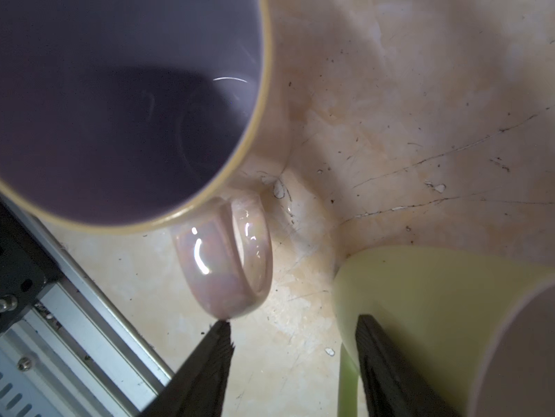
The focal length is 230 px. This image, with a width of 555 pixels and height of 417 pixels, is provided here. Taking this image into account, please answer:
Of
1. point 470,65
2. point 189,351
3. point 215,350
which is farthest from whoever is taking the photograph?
point 189,351

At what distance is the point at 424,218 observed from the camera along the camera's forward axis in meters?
0.165

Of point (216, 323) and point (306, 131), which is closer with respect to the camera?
point (216, 323)

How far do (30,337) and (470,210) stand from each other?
13.95 inches

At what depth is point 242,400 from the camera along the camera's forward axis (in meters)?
0.194

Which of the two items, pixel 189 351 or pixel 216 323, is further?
pixel 189 351

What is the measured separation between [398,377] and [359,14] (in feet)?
0.642

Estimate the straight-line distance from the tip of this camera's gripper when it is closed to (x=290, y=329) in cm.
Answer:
9.7

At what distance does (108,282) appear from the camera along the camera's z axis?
196mm

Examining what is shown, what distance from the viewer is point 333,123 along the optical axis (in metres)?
0.165

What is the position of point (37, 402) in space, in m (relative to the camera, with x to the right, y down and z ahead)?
(-0.195, 0.148, 0.208)

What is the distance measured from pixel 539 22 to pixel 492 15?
0.032m

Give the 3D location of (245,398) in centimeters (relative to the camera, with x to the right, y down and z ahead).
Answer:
(-2.5, 14.3, 19.3)

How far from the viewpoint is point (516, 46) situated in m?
0.147

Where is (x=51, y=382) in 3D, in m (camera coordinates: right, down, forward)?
(-0.182, 0.132, 0.206)

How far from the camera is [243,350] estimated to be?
18.9cm

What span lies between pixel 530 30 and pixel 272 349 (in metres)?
0.285

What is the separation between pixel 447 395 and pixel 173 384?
7.1 centimetres

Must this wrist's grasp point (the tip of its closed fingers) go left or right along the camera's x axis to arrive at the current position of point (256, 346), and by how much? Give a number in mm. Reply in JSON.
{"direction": "left", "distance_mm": 22}

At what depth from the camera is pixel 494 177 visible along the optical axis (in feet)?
0.515

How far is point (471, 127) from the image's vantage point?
15.5cm

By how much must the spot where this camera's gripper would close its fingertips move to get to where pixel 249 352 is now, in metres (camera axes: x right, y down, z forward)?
(-0.027, 0.058, 0.094)

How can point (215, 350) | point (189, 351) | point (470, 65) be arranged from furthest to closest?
point (189, 351) > point (470, 65) > point (215, 350)

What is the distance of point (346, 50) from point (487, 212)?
0.494 feet

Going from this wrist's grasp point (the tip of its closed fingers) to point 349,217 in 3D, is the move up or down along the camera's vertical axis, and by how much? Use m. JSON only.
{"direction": "up", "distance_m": 0.043}

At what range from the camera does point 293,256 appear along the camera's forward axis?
0.582 ft

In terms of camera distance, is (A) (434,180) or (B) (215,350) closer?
(B) (215,350)
